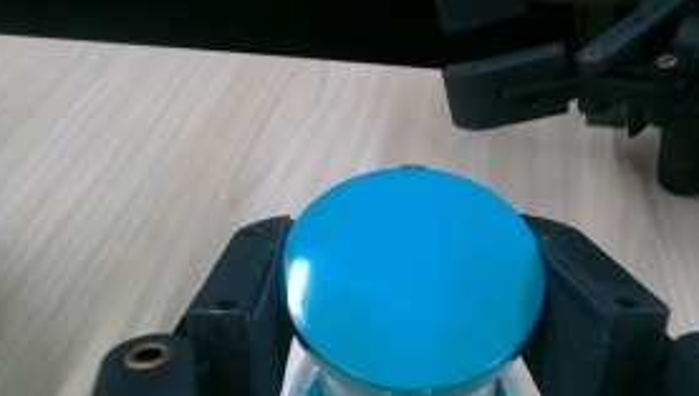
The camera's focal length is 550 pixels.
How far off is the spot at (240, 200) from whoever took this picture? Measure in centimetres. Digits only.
27.6
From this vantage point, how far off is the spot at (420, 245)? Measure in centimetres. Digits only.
8.0
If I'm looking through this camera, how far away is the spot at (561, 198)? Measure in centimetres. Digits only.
26.0
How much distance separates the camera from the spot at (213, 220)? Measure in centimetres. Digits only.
26.7
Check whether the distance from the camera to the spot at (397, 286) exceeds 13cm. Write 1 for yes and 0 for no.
0
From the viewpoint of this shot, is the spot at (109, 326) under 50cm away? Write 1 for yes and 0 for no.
1
